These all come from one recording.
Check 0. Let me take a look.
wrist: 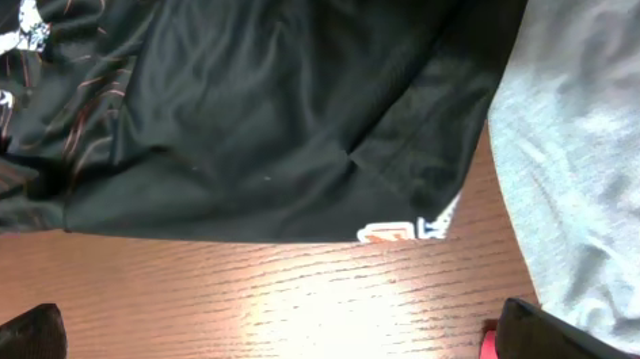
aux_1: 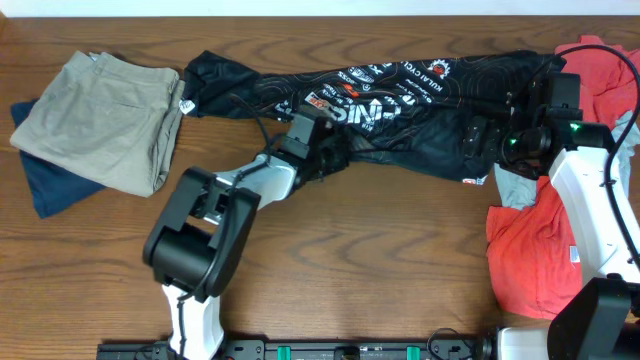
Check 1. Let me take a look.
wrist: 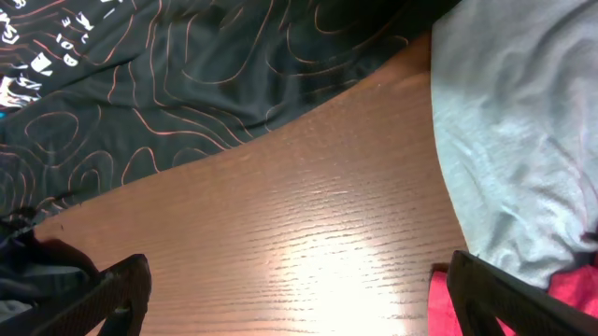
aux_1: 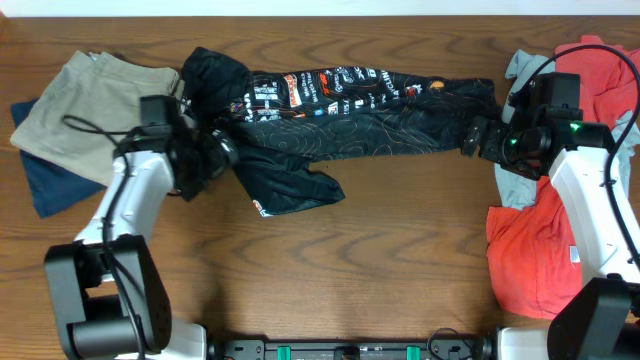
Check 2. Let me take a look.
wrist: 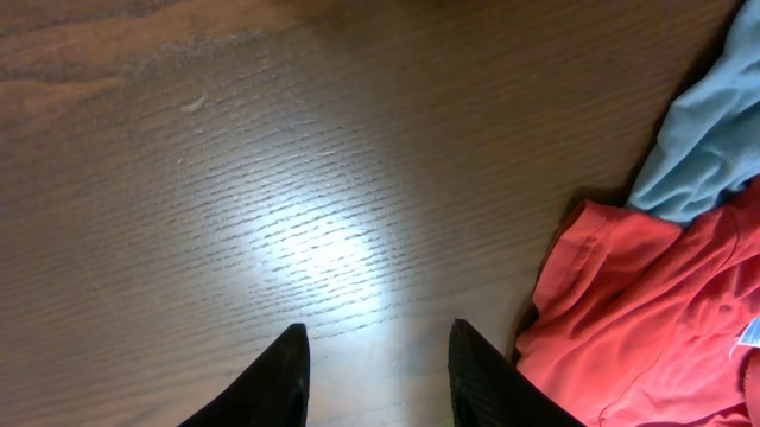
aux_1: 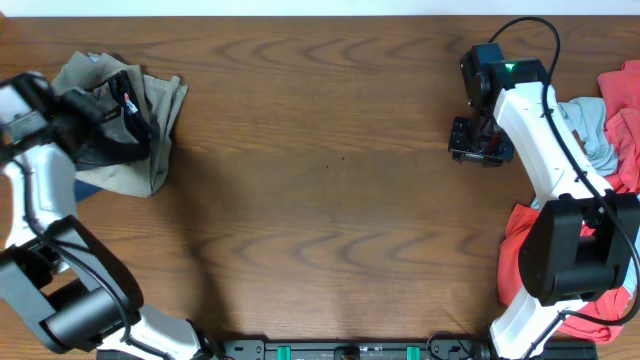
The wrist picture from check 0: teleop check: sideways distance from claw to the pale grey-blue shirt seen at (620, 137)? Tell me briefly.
142 mm right, roughly.
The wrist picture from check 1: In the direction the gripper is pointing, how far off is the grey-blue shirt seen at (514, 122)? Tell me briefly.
About 107 mm along the axis.
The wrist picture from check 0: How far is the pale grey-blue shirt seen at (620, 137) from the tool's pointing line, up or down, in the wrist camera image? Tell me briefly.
About 11 mm up.
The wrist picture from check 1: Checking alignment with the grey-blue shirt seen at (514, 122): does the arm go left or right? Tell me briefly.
Right, judging by the image.
